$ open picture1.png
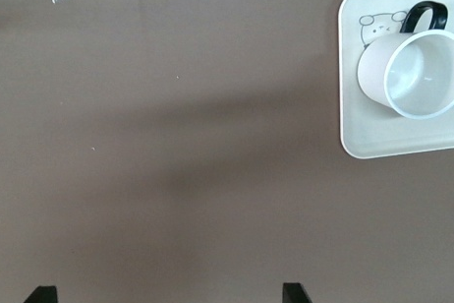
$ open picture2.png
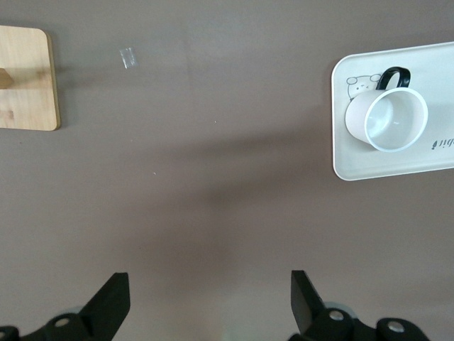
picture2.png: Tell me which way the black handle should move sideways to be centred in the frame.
Left

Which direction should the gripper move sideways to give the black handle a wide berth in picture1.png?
Left

